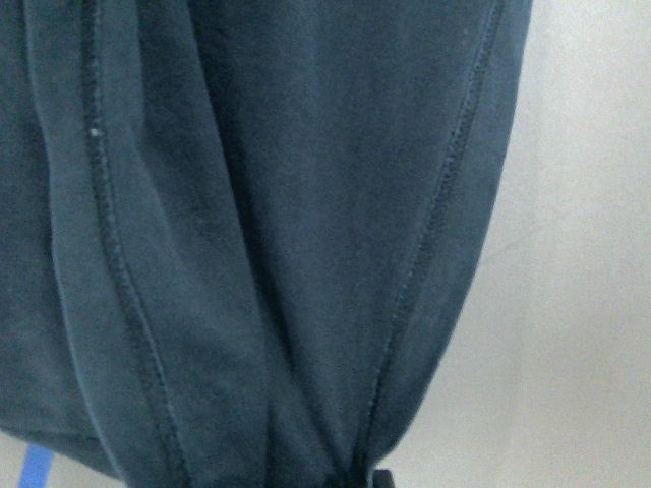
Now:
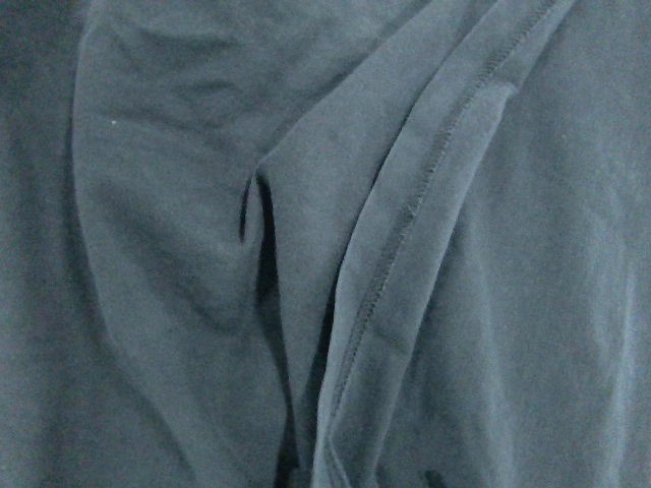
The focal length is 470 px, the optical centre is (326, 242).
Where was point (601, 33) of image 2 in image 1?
out of view
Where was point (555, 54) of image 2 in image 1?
out of view
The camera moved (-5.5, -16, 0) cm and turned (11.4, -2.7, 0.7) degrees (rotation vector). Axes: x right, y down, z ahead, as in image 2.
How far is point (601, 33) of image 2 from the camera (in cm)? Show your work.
In image 1: out of view, so can't triangulate
Estimated depth ≈ 21.7 cm
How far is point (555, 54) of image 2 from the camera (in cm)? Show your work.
In image 1: out of view, so can't triangulate
Estimated depth ≈ 21.1 cm
